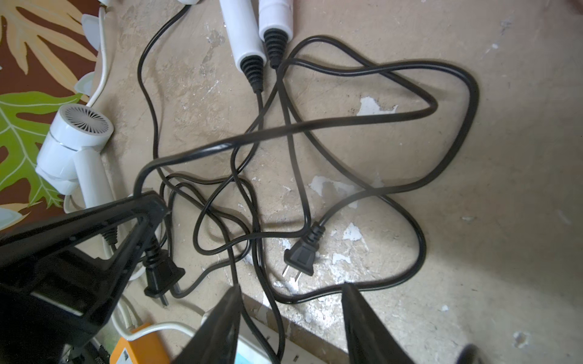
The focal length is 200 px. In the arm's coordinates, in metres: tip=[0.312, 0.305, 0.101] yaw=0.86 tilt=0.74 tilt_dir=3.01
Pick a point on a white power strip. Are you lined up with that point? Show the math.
White power strip: pixel (247, 342)
Spot straight below the gripper: (338, 259)
Error right in the picture ≈ -0.072 m
Error up in the picture ≈ -0.066 m
Picture right, in the arm's axes = (cos(yaw), sin(yaw)) = (cos(0.86), sin(0.86)) = (0.652, 0.758)
Picture up, in the arm's axes = (-sin(yaw), cos(yaw)) = (-0.758, 0.652)
Move = error right · picture right + error up · picture up = -0.072 · (0.652, 0.758) + (-0.066) · (-0.758, 0.652) = (0.003, -0.098) m
Goal = tip + move = (0.312, 0.305) + (0.003, -0.098) = (0.315, 0.207) m
Distance to move = √(0.003² + (-0.098)²) = 0.098 m
Lined up (within 0.02 m)? 0.098 ≥ 0.02, so no
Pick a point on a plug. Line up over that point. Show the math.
Plug: pixel (300, 255)
Spot straight below the gripper: (338, 259)
Error right in the picture ≈ -0.030 m
Error up in the picture ≈ 0.002 m
Picture right, in the arm's axes = (cos(yaw), sin(yaw)) = (cos(0.86), sin(0.86)) = (0.652, 0.758)
Picture up, in the arm's axes = (-sin(yaw), cos(yaw)) = (-0.758, 0.652)
Move = error right · picture right + error up · picture up = -0.030 · (0.652, 0.758) + 0.002 · (-0.758, 0.652) = (-0.021, -0.021) m
Goal = tip + move = (0.312, 0.305) + (-0.021, -0.021) = (0.291, 0.284) m
Distance to move = √((-0.021)² + (-0.021)²) = 0.030 m
Lined up before the move (within 0.02 m)? 0.030 ≥ 0.02, so no
